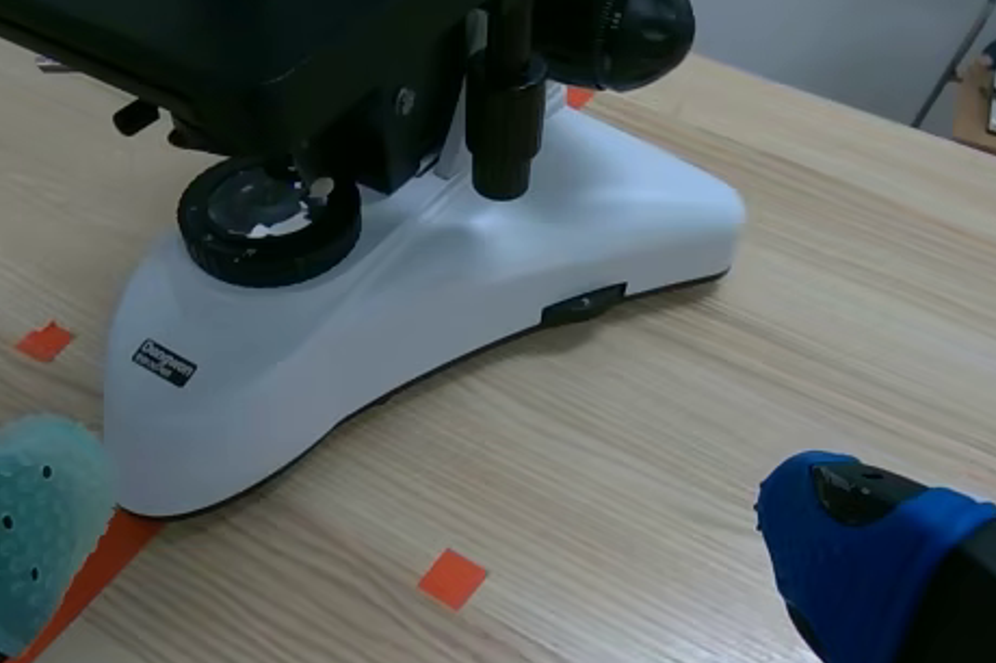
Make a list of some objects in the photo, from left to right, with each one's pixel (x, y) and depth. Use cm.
orange tape piece: [44, 345], 36.9 cm
orange tape piece: [453, 579], 31.4 cm

